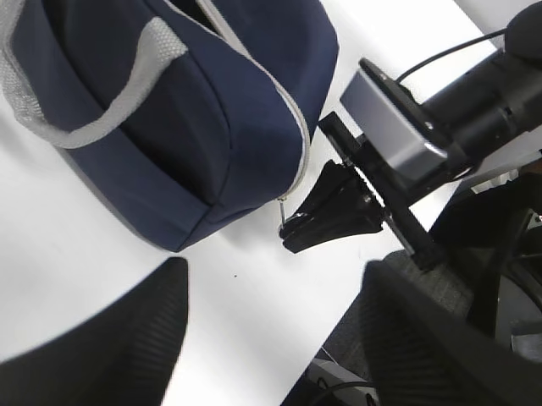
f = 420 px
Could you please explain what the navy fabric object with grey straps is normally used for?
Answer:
It is normally used for carrying and storing belongings.
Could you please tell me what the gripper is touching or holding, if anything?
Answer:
The zip pull
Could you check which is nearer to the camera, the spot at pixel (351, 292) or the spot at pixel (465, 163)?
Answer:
The spot at pixel (465, 163)
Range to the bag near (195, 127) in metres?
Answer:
0.203 metres
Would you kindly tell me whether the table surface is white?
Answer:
Yes, it is.
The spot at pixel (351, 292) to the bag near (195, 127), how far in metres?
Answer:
0.257 metres
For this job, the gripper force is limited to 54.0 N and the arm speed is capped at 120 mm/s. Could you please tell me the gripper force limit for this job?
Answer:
54.0 N
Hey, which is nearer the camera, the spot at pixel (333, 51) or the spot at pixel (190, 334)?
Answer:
The spot at pixel (333, 51)
